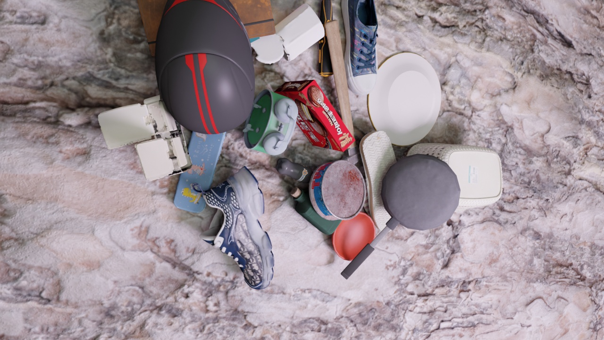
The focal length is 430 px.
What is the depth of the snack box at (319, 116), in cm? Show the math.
Opposite edges: (291, 81), (340, 151)
Physical span parallel to the image plane ≈ 17.7 cm
Apparent span = sqrt((340 - 291)^2 + (151 - 81)^2) = 85 px
Depth = focal length * physical span / apparent span = 430 * 17.7 / 85 = 89.5 cm
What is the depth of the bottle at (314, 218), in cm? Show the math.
Opposite edges: (290, 191), (335, 230)
Physical span parallel to the image plane ≈ 13.4 cm
Apparent span = sqrt((335 - 290)^2 + (230 - 191)^2) = 60 px
Depth = focal length * physical span / apparent span = 430 * 13.4 / 60 = 96.0 cm
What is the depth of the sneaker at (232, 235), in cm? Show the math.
Opposite edges: (240, 168), (261, 289)
Physical span parallel to the image plane ≈ 24.8 cm
Apparent span = sqrt((261 - 240)^2 + (289 - 168)^2) = 123 px
Depth = focal length * physical span / apparent span = 430 * 24.8 / 123 = 86.7 cm
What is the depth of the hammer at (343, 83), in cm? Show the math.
Opposite edges: (331, 21), (353, 164)
Physical span parallel to the image plane ≈ 32.1 cm
Apparent span = sqrt((353 - 331)^2 + (164 - 21)^2) = 145 px
Depth = focal length * physical span / apparent span = 430 * 32.1 / 145 = 95.2 cm
